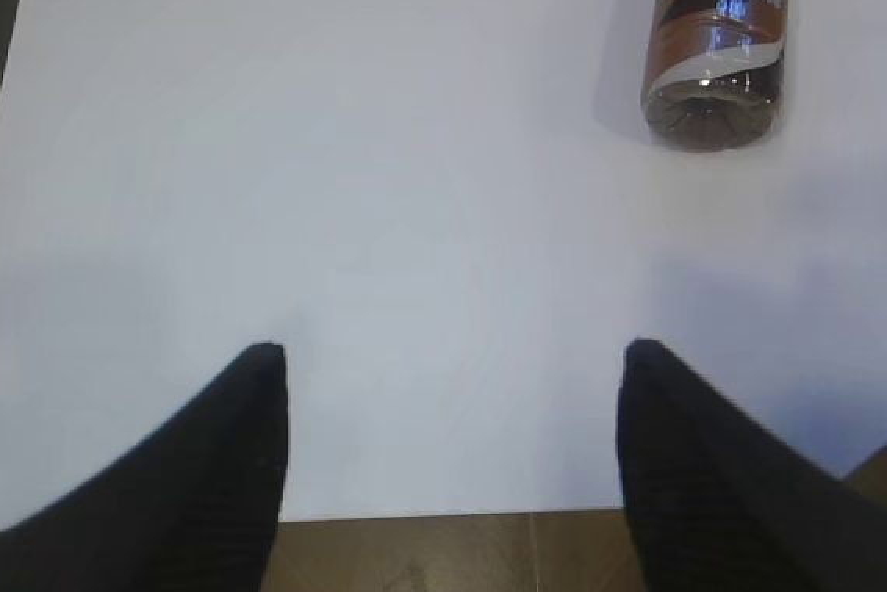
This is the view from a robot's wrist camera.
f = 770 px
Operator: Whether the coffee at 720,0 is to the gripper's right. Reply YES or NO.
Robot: YES
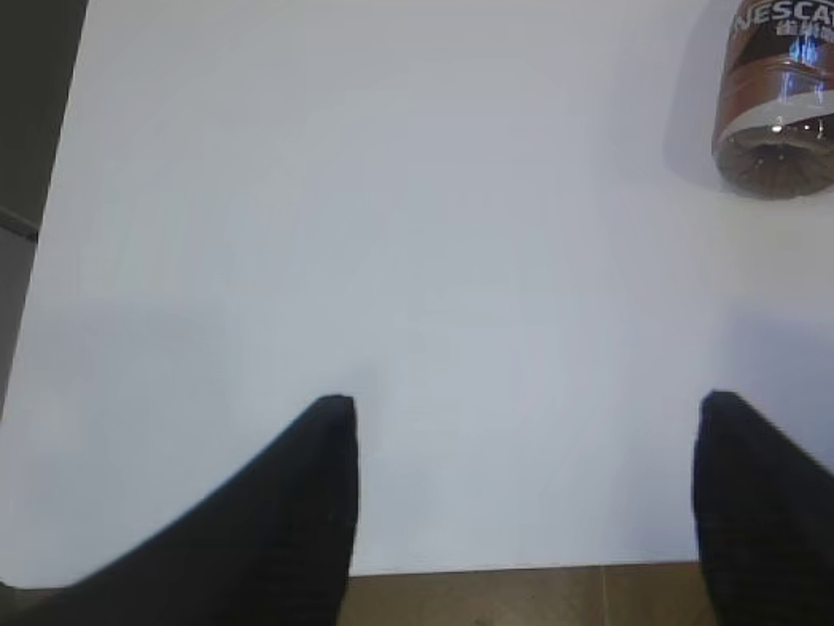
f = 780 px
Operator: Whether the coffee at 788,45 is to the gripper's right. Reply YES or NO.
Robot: YES
